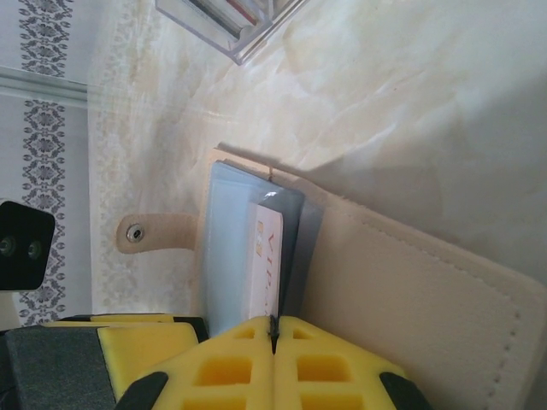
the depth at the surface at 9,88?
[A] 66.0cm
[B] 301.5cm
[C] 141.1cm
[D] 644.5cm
[A]
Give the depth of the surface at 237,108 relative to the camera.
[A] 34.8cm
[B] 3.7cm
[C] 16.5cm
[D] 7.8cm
[C]
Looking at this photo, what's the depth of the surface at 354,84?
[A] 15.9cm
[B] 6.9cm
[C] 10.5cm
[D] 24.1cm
[C]
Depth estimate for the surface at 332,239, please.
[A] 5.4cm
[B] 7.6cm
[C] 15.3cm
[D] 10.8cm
[D]
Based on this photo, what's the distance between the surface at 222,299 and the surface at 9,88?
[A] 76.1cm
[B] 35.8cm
[A]
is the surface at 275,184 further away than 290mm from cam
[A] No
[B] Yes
[A]
